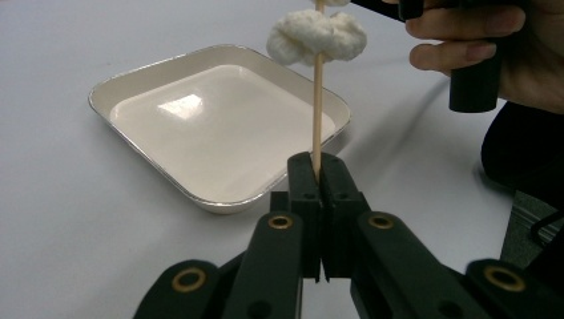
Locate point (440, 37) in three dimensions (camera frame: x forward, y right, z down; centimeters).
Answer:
(16.2, 9.1, -6.9)

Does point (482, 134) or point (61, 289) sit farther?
point (482, 134)

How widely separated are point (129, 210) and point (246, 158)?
0.08 m

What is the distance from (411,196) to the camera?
0.20 m

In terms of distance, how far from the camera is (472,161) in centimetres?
23.5

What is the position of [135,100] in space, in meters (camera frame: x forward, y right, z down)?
(0.221, -0.112, -0.045)

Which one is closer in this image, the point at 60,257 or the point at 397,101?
the point at 60,257

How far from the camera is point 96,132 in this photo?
0.638 ft

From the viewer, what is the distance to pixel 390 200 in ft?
0.63

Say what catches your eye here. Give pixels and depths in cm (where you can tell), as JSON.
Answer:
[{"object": "pale square tray", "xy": [135, 87], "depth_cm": 22.1}, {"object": "thin wooden skewer", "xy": [317, 108]}]

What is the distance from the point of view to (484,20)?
0.477 feet

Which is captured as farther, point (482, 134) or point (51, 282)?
point (482, 134)

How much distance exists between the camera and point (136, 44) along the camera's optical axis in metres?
0.29

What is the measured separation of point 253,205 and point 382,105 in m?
0.18

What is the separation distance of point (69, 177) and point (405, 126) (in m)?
0.25

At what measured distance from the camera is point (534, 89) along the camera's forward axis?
174 millimetres

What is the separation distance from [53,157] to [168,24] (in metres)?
0.22

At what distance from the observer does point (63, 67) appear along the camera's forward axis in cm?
24.2
